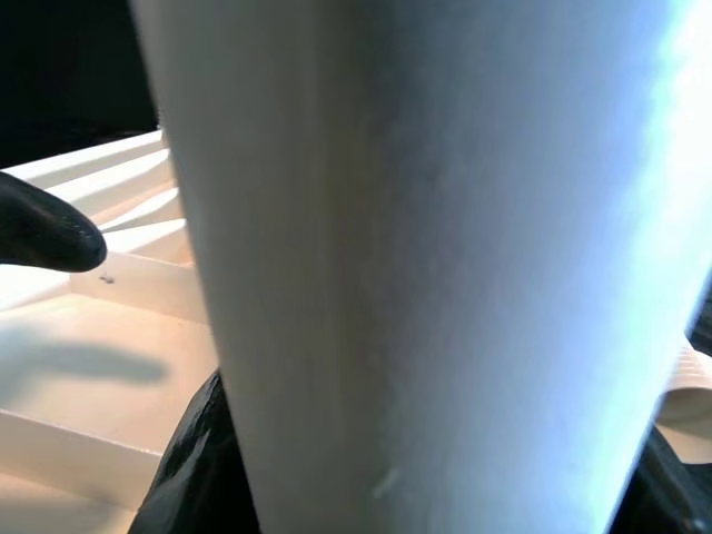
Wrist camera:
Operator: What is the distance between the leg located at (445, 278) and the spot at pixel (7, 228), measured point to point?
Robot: 128 mm
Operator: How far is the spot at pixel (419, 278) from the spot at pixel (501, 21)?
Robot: 25 mm
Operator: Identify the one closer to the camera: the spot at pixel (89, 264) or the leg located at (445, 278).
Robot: the leg located at (445, 278)
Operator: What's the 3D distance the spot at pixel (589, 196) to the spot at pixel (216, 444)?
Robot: 56 mm
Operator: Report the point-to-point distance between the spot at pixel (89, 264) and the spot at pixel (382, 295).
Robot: 118 mm
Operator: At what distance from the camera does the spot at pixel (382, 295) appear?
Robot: 48 mm
